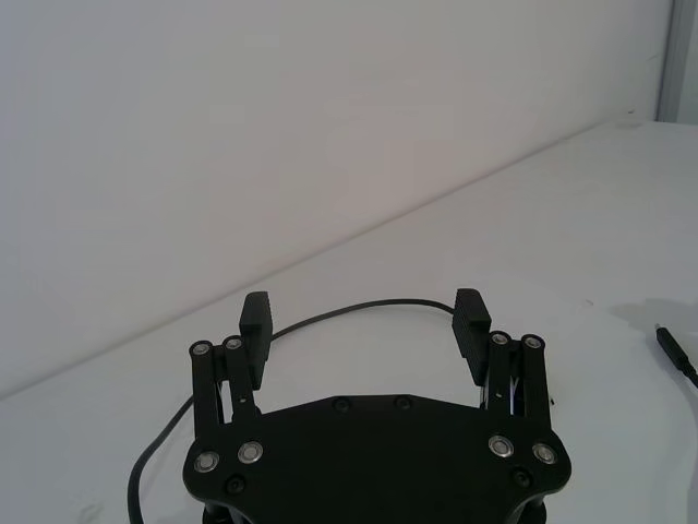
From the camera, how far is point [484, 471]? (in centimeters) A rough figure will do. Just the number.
10
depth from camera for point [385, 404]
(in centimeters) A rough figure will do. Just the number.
11
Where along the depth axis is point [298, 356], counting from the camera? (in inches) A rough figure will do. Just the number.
14
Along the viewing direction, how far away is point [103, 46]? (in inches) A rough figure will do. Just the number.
13
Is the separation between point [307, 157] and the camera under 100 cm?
yep
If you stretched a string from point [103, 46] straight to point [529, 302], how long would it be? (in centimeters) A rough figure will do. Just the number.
40
